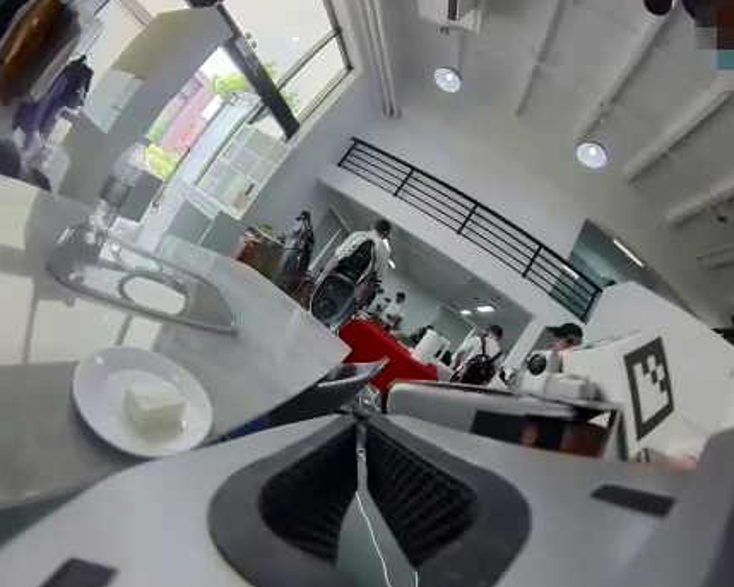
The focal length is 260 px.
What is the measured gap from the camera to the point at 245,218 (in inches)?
115.66

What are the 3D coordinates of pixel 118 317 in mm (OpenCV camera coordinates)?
(-352, 37, 278)

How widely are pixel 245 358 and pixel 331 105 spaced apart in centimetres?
521.1

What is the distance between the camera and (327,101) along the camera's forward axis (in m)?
4.149

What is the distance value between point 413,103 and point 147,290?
6823 millimetres

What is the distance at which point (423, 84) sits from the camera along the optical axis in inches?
205.14

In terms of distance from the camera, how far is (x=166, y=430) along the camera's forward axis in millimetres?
199

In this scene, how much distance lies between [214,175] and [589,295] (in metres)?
6.796

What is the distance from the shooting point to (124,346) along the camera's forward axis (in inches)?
9.40

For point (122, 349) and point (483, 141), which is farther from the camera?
point (483, 141)

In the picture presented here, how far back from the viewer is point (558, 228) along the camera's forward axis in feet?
14.765

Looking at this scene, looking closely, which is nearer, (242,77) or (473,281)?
(242,77)

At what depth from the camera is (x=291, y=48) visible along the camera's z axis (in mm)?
3043

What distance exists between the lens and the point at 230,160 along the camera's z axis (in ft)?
9.701

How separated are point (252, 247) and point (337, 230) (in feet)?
12.143

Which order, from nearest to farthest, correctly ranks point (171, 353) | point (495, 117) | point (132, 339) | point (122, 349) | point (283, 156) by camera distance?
1. point (122, 349)
2. point (132, 339)
3. point (171, 353)
4. point (283, 156)
5. point (495, 117)

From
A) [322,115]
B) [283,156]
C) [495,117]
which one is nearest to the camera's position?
[283,156]

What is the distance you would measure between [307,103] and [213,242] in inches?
135.75

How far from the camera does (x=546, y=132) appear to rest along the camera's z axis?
4.510 metres

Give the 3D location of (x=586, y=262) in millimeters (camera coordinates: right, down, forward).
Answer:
(5001, -666, 4872)

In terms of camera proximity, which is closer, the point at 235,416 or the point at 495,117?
the point at 235,416

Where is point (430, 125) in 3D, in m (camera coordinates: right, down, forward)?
(1.464, -3.802, 5.139)

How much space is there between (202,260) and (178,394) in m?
0.642
